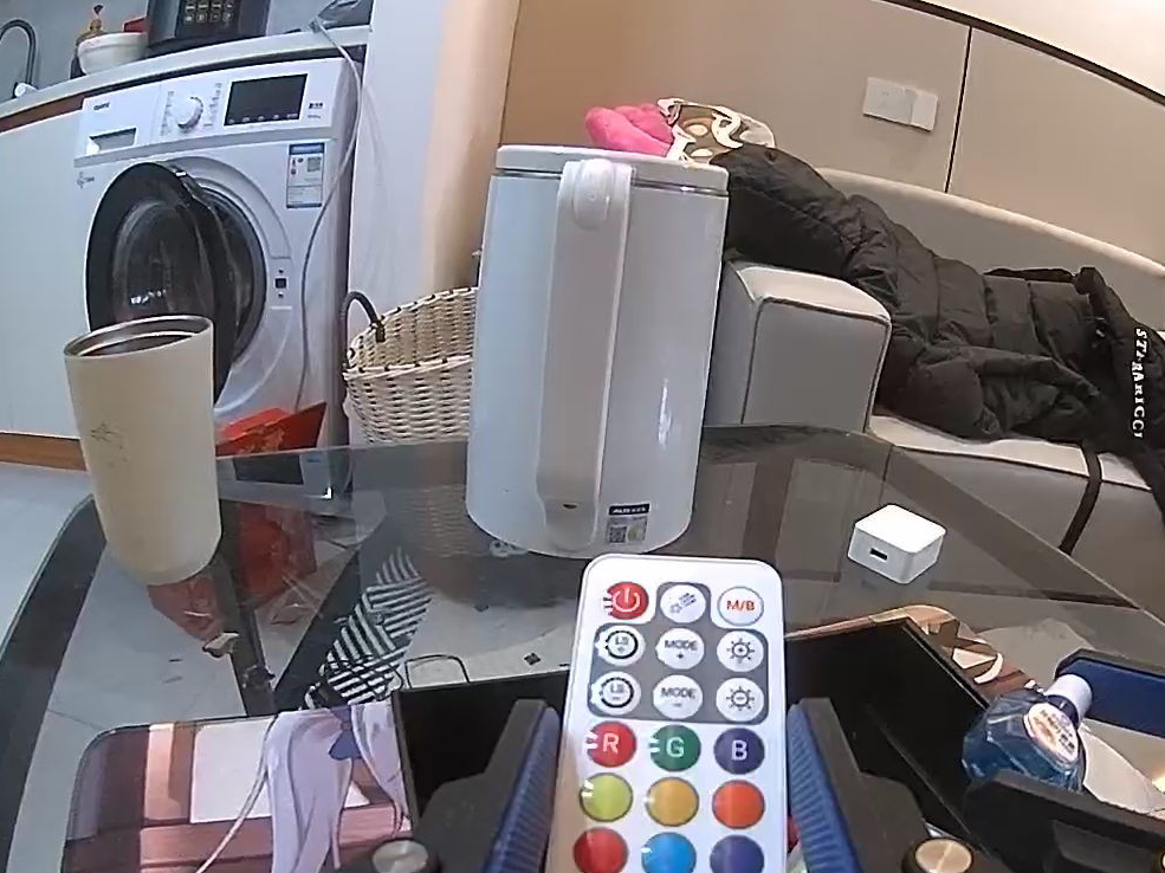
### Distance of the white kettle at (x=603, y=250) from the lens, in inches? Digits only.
11

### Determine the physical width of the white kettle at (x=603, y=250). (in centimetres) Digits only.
13

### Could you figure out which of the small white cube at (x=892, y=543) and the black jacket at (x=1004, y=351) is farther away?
black jacket

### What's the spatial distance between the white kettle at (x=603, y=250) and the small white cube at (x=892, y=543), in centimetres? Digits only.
25

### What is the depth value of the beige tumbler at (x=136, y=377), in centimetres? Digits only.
26

